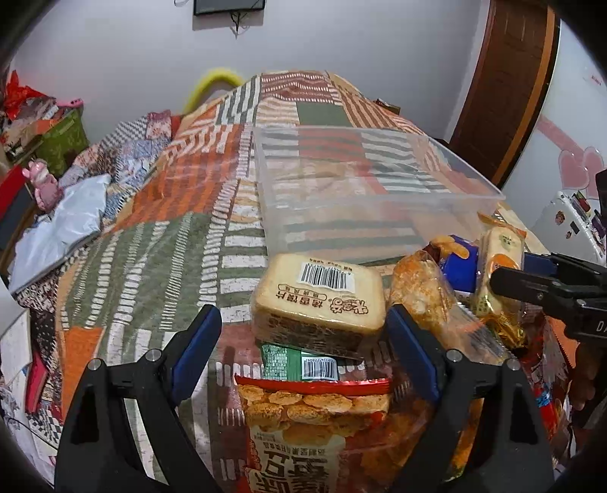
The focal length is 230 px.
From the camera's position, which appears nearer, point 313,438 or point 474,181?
point 313,438

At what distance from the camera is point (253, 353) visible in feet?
0.480

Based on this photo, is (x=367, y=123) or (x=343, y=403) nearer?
(x=343, y=403)

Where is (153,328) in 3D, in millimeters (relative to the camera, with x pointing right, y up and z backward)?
(-114, -63, -141)

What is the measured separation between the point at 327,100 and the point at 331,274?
48.4 cm

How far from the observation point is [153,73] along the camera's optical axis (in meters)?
0.891

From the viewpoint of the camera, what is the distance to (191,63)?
0.947 m

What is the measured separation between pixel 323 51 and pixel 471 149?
62.38 inches

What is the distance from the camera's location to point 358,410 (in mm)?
89

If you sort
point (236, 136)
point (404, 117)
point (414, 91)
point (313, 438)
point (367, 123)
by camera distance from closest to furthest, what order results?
point (313, 438)
point (236, 136)
point (367, 123)
point (414, 91)
point (404, 117)

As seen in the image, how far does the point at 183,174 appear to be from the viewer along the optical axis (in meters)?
0.298

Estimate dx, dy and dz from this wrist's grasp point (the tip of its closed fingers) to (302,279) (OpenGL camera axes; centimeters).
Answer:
(-0.1, 1.4, -0.6)

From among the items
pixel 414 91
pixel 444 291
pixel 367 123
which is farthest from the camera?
pixel 414 91

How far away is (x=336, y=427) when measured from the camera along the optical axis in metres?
0.084

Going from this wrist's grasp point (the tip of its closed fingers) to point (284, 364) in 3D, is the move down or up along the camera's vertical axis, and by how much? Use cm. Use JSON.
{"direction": "down", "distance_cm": 3.7}

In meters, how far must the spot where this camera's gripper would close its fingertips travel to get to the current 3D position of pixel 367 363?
0.062

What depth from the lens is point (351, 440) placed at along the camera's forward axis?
8.0 centimetres

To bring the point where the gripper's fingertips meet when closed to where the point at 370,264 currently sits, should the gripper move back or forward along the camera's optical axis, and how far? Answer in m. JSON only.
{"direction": "forward", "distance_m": 0.070}

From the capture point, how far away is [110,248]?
0.629 feet

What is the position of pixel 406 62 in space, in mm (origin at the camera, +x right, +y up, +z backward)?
(783, 1406, -1251)

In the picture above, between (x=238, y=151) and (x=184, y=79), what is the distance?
126.7 cm

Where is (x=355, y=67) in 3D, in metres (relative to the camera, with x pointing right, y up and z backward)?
(0.360, 1.241, -1.259)

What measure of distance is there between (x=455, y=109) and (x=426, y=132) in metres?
0.445

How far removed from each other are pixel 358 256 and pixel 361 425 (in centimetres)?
14.1

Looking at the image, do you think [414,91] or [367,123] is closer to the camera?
[367,123]

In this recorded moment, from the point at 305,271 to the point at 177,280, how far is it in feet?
0.372

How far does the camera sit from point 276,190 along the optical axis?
0.911 feet
